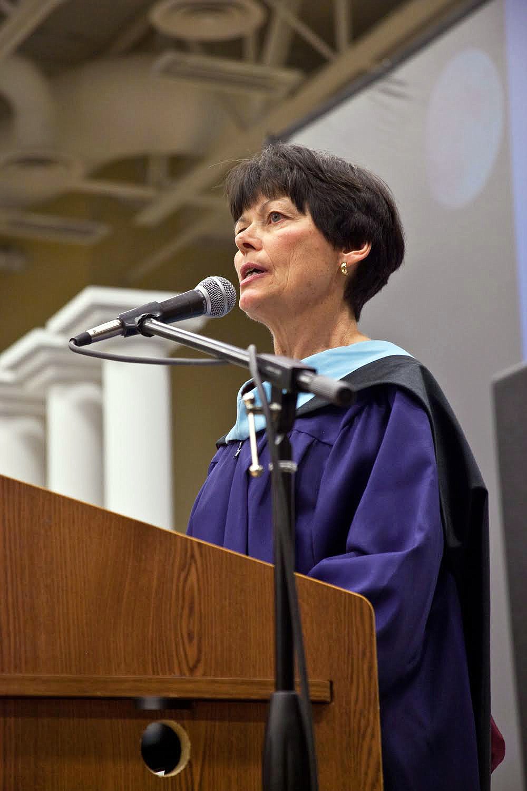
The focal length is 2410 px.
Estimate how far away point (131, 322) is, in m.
3.50
